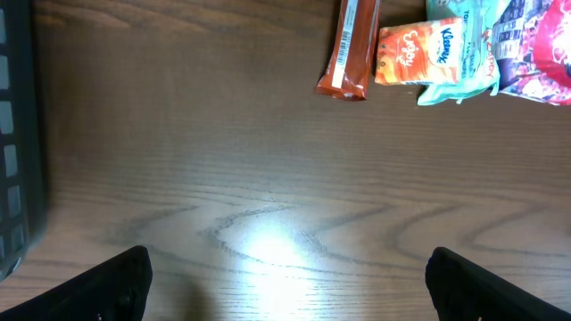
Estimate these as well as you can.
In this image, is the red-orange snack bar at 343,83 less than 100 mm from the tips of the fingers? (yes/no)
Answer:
no
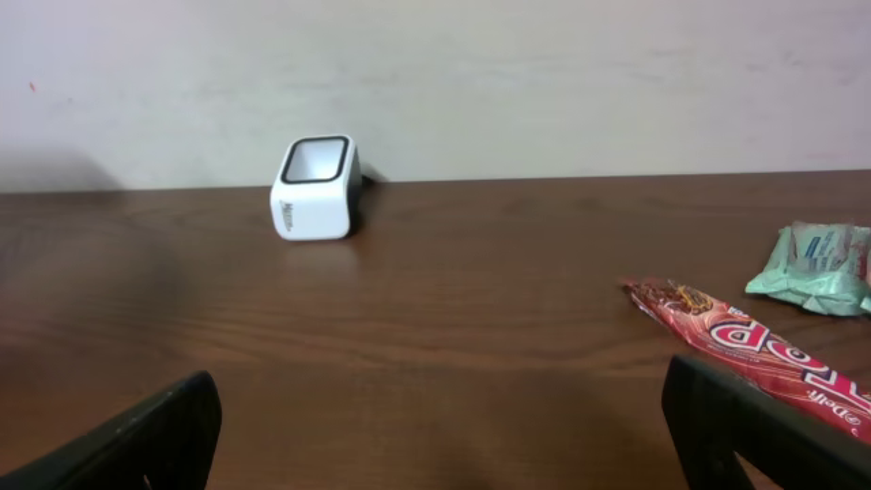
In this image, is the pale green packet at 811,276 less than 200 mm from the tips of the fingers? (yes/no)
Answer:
no
